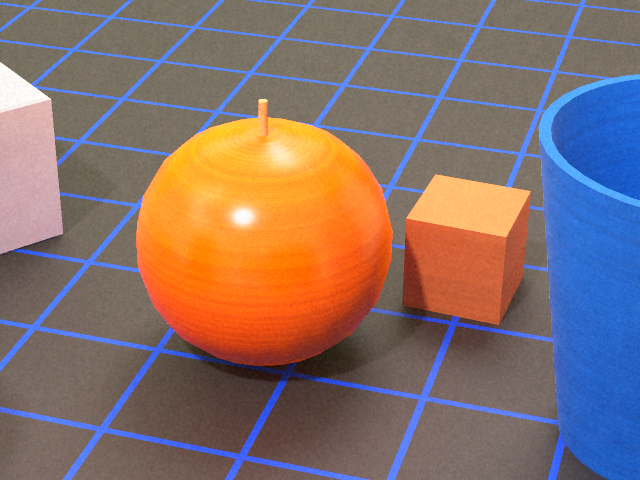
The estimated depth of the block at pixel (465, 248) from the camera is 43.7 cm.
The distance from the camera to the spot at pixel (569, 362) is 37.5 cm.
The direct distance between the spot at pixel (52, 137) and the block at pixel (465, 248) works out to 13.8 cm.
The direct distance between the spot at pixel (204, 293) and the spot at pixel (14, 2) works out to 32.9 cm.
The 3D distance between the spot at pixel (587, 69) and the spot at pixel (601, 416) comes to 27.2 cm.
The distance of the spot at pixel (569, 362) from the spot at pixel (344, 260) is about 6.5 cm.
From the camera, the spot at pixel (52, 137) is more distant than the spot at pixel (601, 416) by 9.9 cm.
